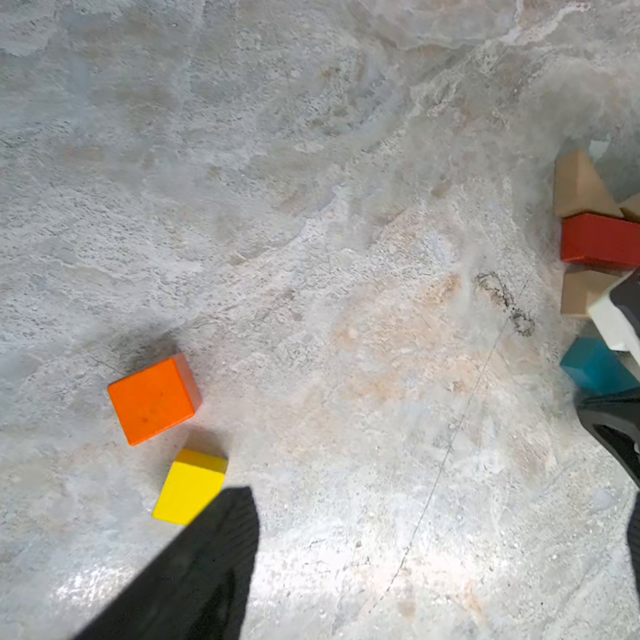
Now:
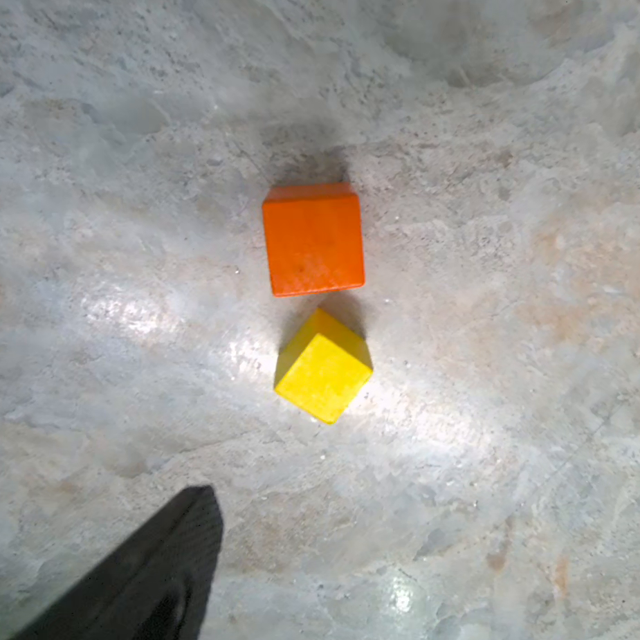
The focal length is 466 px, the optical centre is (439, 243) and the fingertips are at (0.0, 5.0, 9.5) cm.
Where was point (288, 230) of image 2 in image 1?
[129, 397]
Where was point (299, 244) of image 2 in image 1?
[139, 403]
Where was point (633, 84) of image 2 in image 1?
[361, 216]
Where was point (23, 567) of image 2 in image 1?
out of view
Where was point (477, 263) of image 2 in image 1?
[295, 370]
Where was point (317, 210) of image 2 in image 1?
[146, 376]
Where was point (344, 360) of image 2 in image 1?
[199, 473]
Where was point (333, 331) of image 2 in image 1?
[189, 458]
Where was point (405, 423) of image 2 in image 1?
[282, 513]
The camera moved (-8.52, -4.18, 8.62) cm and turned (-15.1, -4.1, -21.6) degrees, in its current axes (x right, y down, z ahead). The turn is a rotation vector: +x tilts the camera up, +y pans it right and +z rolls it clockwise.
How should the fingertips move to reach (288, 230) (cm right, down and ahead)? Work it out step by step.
Same point in image 1: (129, 397)
Lens distortion: small
Corrected for the turn = (129, 397) rotated by (15.1, 4.1, 21.6) degrees = (169, 159)
Shift in x = 169 - 288 = -119 px
Pixels from centre = 169 - 439 = -270 px
Depth = (focal length * move right - pixels from centre * move ahead) / shift = (466 * (-8.52) - (-270) * 8.62) / (-119) = (-3970.32 - (-2327.4)) / (-119) = -1642.92 / (-119) = 13.8 cm
Right of the camera = (x - centre x) * depth / focal length = (288 - 439) * 13.8 / 466 = -4.5 cm
Down from the camera = (y - centre y) * depth / focal length = (230 - 243) * 13.8 / 466 = -0.4 cm
From the fingertips = (right, down, depth) - fingertips = (-4.5, -0.4, 13.8) - (0.0, 5.0, 9.5) = (-4.5, -5.4, 4.3) cm
Would the fingertips close on that exact spot? no
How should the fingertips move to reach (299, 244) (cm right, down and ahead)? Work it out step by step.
Same point in image 1: (139, 403)
Lens distortion: small
Corrected for the turn = (139, 403) rotated by (15.1, 4.1, 21.6) degrees = (177, 167)
Shift in x = 177 - 299 = -122 px
Pixels from centre = 177 - 439 = -262 px
Depth = (focal length * move right - pixels from centre * move ahead) / shift = (466 * (-8.52) - (-262) * 8.62) / (-122) = (-3970.32 - (-2258.44)) / (-122) = -1711.88 / (-122) = 14.0 cm
Right of the camera = (x - centre x) * depth / focal length = (299 - 439) * 14.0 / 466 = -4.2 cm
Down from the camera = (y - centre y) * depth / focal length = (244 - 243) * 14.0 / 466 = 0.0 cm
From the fingertips = (right, down, depth) - fingertips = (-4.2, 0.0, 14.0) - (0.0, 5.0, 9.5) = (-4.2, -5.0, 4.5) cm
Would the fingertips close on that exact spot? no
